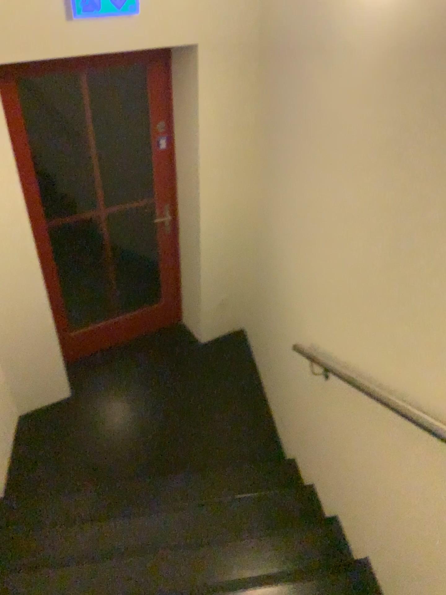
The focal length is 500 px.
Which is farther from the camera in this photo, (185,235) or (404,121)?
(185,235)

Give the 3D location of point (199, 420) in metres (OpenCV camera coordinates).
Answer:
(-0.14, 0.84, 3.23)

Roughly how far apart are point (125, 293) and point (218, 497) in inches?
88.9

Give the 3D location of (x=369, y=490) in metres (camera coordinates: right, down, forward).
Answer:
(0.55, 0.74, 1.86)

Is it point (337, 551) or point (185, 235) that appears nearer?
point (337, 551)

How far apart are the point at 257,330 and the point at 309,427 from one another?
40.7 inches

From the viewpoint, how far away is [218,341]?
12.8 ft

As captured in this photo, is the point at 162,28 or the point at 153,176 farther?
the point at 153,176

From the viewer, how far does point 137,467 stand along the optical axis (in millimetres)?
2836

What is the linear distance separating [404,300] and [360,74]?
751 millimetres

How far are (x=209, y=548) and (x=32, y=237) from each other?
1763mm

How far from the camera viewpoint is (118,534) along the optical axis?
7.34 ft

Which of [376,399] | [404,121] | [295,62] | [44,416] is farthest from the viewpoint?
[44,416]

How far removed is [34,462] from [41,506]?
45 centimetres

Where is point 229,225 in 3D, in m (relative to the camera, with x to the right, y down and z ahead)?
(0.05, -0.45, 3.45)

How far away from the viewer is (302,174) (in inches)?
91.1

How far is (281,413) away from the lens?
3.13m

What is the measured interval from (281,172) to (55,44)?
1.23 metres

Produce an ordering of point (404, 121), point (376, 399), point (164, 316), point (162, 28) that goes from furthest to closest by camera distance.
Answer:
point (164, 316) → point (162, 28) → point (376, 399) → point (404, 121)

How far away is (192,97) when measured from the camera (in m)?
2.79

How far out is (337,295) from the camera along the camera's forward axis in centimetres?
202

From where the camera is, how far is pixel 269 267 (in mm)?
3062

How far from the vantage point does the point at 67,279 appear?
3.89 metres
